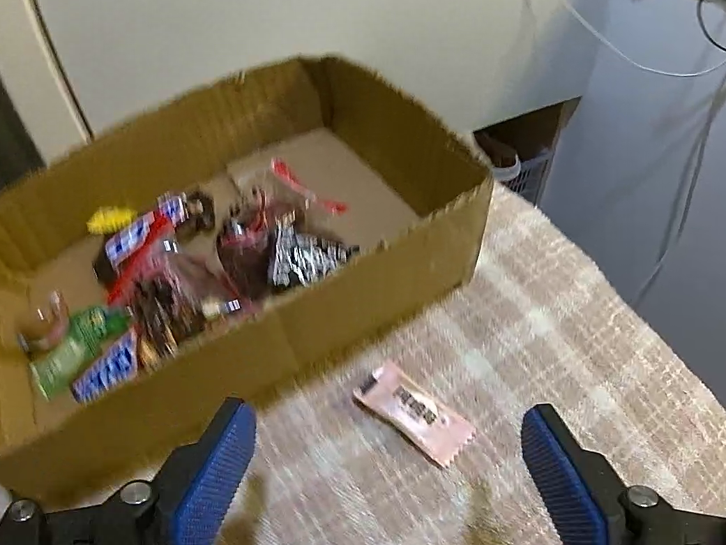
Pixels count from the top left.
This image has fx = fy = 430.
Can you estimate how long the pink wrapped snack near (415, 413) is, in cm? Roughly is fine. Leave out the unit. 5
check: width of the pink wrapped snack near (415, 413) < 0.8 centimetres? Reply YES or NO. NO
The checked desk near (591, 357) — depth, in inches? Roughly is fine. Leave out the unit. 7
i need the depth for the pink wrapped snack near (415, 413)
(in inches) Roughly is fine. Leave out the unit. 7
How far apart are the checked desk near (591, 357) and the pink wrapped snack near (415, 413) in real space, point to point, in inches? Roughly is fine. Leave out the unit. 3
